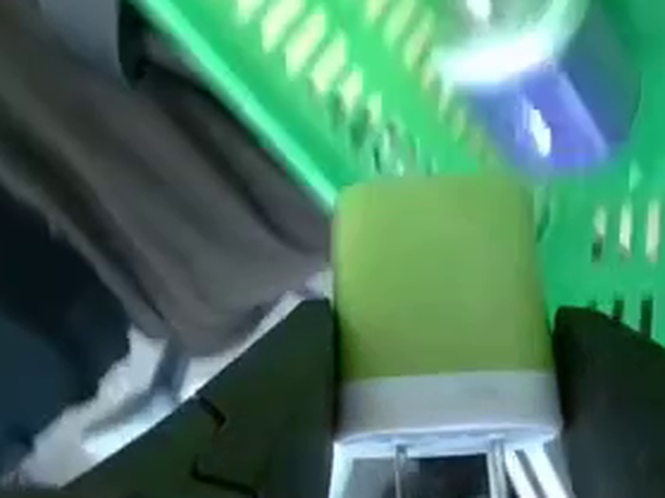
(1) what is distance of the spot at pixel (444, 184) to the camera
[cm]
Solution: 10.3 centimeters
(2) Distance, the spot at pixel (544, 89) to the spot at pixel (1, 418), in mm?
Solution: 391 millimeters
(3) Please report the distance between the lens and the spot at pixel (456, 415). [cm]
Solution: 9.1 centimeters
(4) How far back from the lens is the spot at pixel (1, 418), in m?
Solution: 0.442 meters
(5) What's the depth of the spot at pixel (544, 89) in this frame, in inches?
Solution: 5.8 inches
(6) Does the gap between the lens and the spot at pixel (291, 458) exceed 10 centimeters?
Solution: no
